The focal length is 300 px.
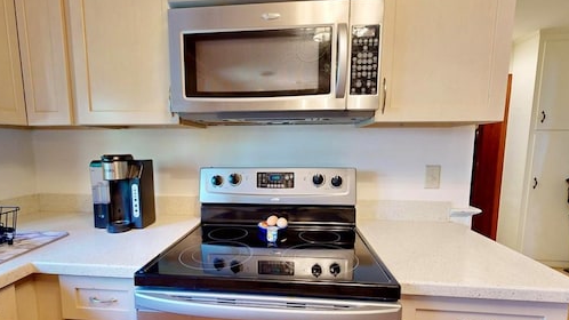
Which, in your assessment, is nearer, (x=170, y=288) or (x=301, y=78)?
(x=170, y=288)

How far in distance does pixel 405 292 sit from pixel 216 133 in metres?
1.10

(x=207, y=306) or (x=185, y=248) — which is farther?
(x=185, y=248)

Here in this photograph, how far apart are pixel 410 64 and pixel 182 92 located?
34.1 inches

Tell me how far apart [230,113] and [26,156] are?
1.27 metres

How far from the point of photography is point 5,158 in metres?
1.46

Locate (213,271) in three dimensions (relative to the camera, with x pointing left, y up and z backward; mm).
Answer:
(218, -338, -890)

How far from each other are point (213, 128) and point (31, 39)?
32.7 inches

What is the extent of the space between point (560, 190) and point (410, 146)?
2.64 meters

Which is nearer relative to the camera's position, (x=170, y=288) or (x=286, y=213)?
(x=170, y=288)

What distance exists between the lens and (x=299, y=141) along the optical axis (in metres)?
1.52

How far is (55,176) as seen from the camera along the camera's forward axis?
1629 mm

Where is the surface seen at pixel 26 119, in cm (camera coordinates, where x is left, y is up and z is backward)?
(112, 17, -127)

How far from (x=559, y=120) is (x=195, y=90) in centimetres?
350

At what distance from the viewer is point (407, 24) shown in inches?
46.4

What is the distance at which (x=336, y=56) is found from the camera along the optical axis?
1.08 metres

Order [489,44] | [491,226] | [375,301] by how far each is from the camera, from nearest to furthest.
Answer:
1. [375,301]
2. [489,44]
3. [491,226]

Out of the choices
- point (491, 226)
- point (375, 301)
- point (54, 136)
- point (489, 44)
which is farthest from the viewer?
point (491, 226)

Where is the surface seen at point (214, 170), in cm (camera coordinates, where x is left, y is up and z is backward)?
(33, -5, -139)

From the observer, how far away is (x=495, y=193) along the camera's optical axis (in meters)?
2.92

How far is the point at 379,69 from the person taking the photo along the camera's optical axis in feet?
3.64

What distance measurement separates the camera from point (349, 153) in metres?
1.52

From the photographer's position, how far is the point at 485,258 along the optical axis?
3.38 feet
